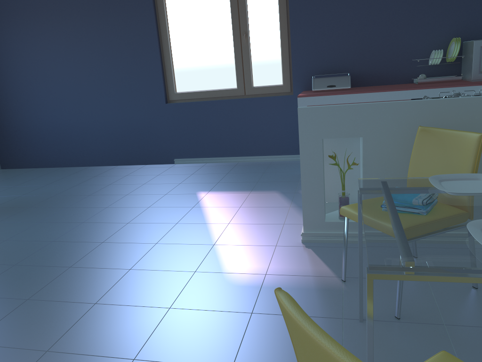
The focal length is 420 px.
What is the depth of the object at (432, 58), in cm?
392.6
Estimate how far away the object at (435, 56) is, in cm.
392.1
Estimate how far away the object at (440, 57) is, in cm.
391.2
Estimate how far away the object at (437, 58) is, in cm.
391.7
